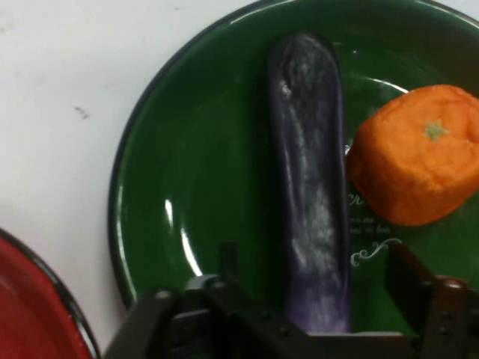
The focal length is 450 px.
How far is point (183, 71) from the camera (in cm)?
23.8
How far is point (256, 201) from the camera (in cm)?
24.4
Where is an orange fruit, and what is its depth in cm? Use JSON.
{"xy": [415, 152], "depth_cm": 20.0}
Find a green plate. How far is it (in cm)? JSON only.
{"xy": [202, 172], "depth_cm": 24.7}
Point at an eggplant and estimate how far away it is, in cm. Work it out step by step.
Pixel: (310, 188)
Endpoints: (282, 185), (345, 181)
Size in pixels = √((345 − 282)² + (185 − 181)²) = 63 px
Actual size ≈ 3.0 cm
Distance from the camera = focal length × actual size / size in pixels = 450 × 3.0 / 63 = 21.4 cm
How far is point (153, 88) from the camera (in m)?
0.232
